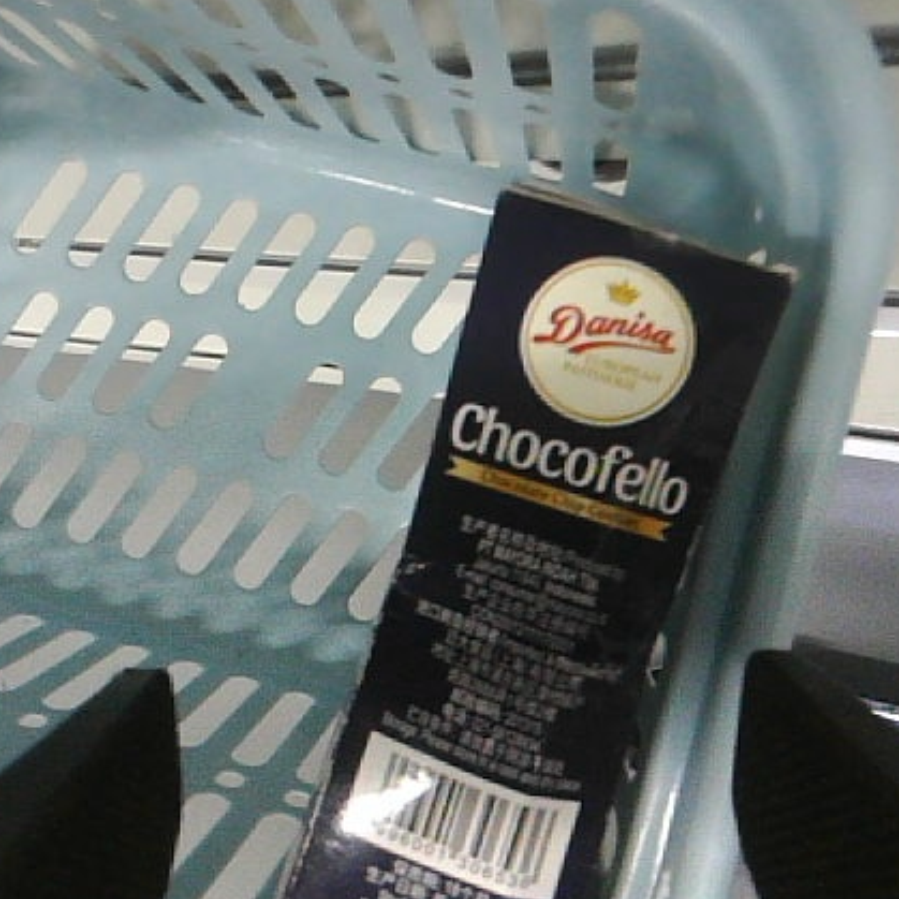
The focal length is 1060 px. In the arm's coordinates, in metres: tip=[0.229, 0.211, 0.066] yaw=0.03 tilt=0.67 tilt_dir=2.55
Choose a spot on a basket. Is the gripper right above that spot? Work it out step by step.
Basket: at (86, 423)
Where the gripper would land: (556, 694)
Offset right in the image ≈ -0.198 m
Offset up in the image ≈ 0.042 m
Image right, in the arm's axes = (cos(yaw), sin(yaw)) = (cos(0.03), sin(0.03)) = (1.000, 0.030)
Image up, in the arm's axes = (-sin(yaw), cos(yaw)) = (-0.030, 1.000)
Move = offset right · image right + offset up · image up = -0.198 · (1.000, 0.030) + 0.042 · (-0.030, 1.000) = (-0.199, 0.036) m
New position = tip + move = (0.229, 0.211) + (-0.199, 0.036) = (0.030, 0.247) m
Distance to move = √((-0.199)² + 0.036²) = 0.202 m
Lined up (within 0.02 m)? 0.202 ≥ 0.02, so no
